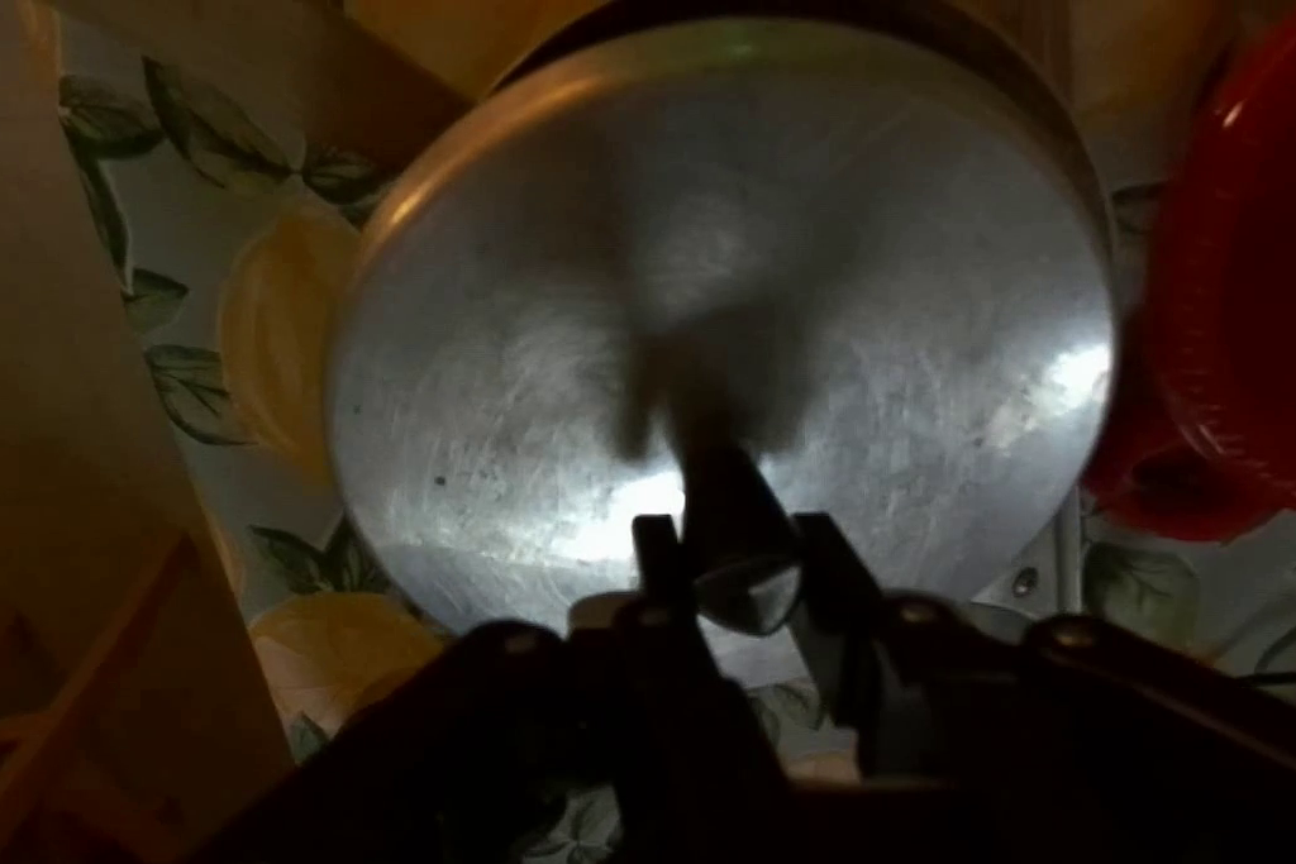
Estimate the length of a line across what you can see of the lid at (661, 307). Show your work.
True size ≈ 13.3 cm
Endpoints: (338, 330), (1111, 277)
Size in pixels = sqrt((1111 - 338)^2 + (330 - 277)^2) = 775 px
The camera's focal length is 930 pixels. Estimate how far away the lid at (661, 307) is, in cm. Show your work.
Distance from the camera = focal length * true size / size in pixels = 930 * 13.3 / 775 = 16.0 cm
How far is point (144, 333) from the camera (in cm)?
28.3
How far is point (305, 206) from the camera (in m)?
0.261
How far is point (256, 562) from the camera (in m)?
0.323
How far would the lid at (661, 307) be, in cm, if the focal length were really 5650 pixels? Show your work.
Distance from the camera = focal length * true size / size in pixels = 5650 * 13.3 / 775 = 97.0 cm
